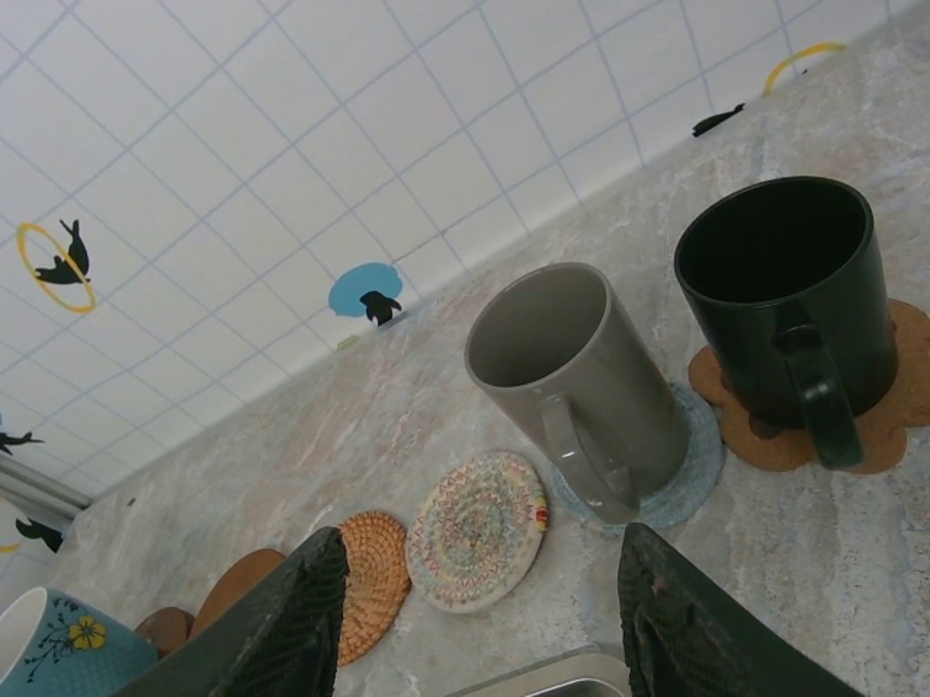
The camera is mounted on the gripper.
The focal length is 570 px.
The sideways correction needed to align the end effector with the grey mug at [583, 392] is 2 inches to the right.
Right now, the multi-coloured coaster at [480, 526] is 11 inches from the gripper tips.
For the fingers to line up with the black mug at [779, 262], the hand should shift 6 inches to the right.
In this image, the depth of the black mug at [779, 262] is roughly 11 inches.
